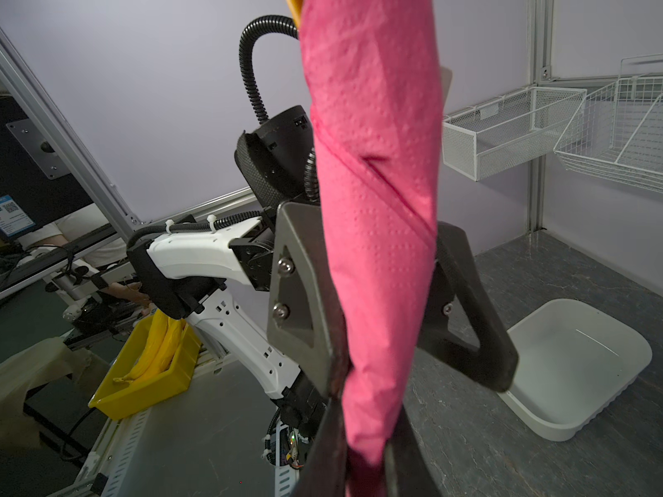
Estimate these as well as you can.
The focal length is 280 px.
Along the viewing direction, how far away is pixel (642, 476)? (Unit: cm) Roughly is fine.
34
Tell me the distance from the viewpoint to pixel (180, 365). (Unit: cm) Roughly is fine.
78
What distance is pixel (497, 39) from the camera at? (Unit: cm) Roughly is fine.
60
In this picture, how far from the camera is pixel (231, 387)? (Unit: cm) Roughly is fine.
74
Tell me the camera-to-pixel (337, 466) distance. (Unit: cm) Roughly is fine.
6
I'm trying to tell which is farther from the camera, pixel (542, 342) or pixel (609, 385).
pixel (542, 342)
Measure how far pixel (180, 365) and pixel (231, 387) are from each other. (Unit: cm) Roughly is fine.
15
